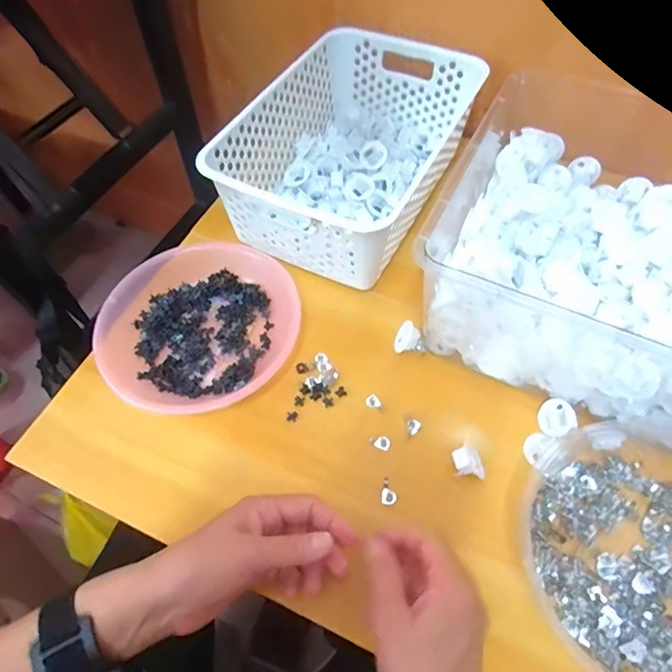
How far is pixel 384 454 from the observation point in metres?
0.404

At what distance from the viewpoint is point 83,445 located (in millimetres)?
416

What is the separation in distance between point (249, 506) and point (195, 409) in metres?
0.113

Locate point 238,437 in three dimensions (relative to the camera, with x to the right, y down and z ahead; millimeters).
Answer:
(-88, 92, 419)

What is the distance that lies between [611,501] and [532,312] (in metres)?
0.170

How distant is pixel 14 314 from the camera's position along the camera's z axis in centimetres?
107.5

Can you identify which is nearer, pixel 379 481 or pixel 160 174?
pixel 379 481

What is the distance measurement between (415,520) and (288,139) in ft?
1.483

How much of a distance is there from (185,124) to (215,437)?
556 mm

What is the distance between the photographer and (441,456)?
40.3 cm

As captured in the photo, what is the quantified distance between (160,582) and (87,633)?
4.6 cm

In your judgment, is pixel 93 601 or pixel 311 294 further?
pixel 311 294

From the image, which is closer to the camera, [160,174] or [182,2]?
[182,2]

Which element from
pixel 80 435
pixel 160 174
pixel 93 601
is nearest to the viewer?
pixel 93 601

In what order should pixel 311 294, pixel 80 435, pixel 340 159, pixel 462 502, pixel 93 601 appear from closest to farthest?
1. pixel 93 601
2. pixel 462 502
3. pixel 80 435
4. pixel 311 294
5. pixel 340 159

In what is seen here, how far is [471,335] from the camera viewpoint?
40.3cm

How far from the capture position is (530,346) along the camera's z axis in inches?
15.68

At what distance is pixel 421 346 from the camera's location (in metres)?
0.458

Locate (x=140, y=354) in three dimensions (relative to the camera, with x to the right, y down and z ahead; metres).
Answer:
(-0.193, 0.019, 0.456)

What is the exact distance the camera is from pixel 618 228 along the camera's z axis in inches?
19.06

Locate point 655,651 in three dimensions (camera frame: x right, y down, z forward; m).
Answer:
(0.224, 0.222, 0.325)

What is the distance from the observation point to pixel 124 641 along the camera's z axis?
0.281m

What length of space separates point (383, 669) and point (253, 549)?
0.104m
